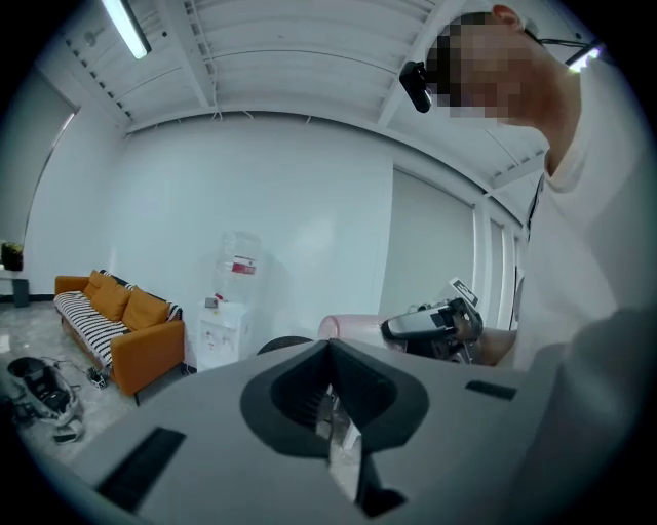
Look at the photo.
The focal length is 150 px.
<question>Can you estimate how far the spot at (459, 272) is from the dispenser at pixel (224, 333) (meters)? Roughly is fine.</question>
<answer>2.46 meters</answer>
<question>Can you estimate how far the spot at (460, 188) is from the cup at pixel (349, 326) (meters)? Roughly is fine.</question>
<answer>2.62 meters</answer>
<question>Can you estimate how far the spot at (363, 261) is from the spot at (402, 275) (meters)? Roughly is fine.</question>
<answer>0.52 meters</answer>
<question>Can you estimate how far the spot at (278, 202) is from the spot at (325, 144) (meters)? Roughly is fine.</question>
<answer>0.81 meters</answer>
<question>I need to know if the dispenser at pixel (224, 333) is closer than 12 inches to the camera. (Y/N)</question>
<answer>N</answer>
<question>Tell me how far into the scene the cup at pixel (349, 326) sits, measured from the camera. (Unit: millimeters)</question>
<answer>170 millimeters</answer>
